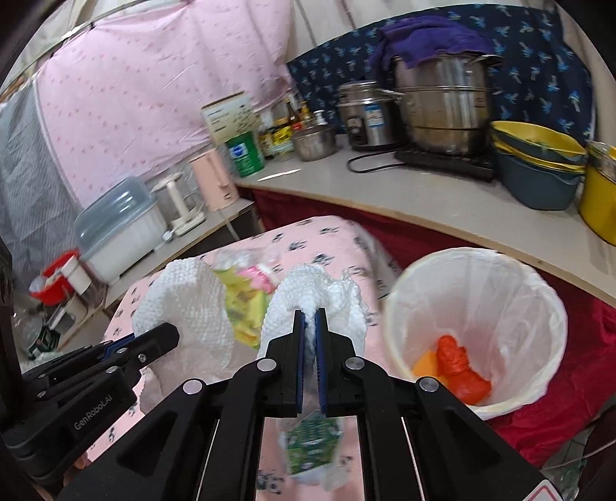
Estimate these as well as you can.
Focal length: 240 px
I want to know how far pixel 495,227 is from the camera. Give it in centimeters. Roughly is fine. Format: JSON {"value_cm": 31}
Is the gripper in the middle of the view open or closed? Nearly closed.
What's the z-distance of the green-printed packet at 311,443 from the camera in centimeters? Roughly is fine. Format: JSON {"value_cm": 18}
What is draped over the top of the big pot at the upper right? A purple cloth.
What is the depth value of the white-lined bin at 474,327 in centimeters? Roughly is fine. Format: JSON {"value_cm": 36}
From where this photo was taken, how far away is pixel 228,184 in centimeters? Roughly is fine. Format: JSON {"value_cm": 90}
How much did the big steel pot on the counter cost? Can't tell from the photo.
